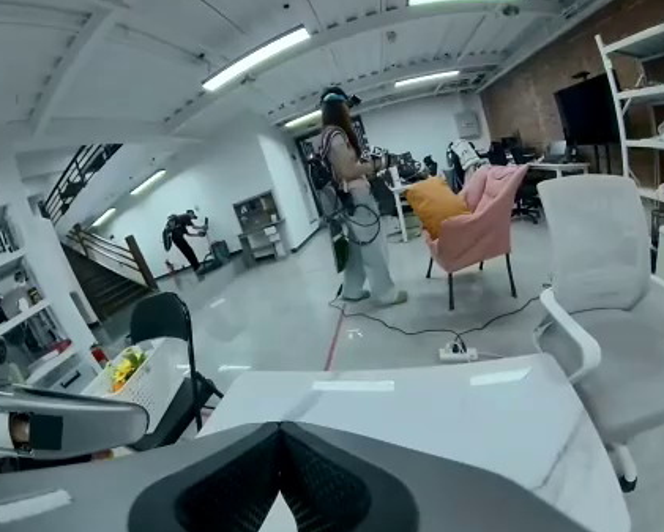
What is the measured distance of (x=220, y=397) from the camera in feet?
2.606

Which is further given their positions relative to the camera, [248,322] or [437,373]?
[248,322]

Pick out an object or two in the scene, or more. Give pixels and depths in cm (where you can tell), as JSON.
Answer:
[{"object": "white marble-patterned table", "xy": [439, 414], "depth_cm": 47.7}, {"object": "pink chair", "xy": [478, 217], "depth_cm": 141.6}, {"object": "white office chair", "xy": [620, 295]}]

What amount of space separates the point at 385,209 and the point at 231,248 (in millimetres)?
3165

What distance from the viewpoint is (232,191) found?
4.379 m

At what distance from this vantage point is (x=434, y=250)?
5.654 feet

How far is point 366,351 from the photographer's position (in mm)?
1399

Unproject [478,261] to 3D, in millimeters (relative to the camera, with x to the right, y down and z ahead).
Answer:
(993, -54, 1561)

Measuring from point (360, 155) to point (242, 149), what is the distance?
344.5cm

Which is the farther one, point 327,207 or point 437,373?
point 327,207

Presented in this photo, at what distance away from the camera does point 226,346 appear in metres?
1.829

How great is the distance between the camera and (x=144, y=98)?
7.025 feet

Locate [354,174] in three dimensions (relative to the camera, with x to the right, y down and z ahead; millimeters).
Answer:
(157, -608, 1593)

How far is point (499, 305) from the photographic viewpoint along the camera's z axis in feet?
4.917

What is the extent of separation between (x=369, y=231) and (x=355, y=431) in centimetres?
136.8

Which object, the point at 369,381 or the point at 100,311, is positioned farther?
the point at 100,311

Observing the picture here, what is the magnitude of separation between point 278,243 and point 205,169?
2190 mm

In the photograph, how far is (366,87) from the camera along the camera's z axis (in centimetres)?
422.9
